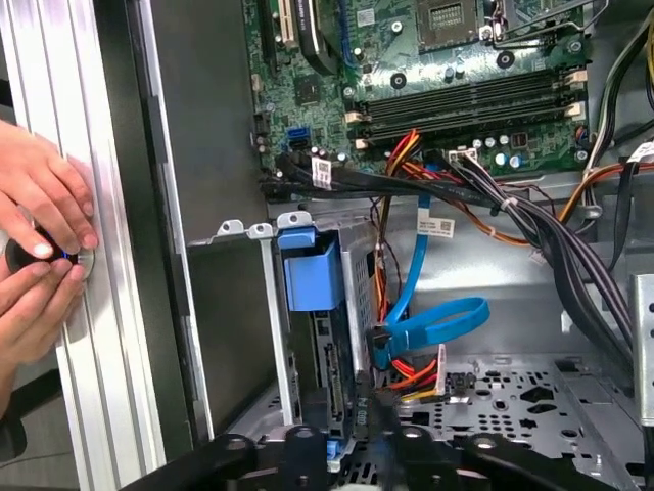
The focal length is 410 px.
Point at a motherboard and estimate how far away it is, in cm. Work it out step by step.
Position in the image: (353, 74)
Edge pixels: (252, 87), (586, 87)
Size in pixels = 586 − 252 = 334 px
True size ≈ 24.2 cm
Distance from the camera = focal length × true size / size in pixels = 410 × 24.2 / 334 = 29.7 cm
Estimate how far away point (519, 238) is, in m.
0.302
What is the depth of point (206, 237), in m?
0.232
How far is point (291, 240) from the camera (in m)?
0.188
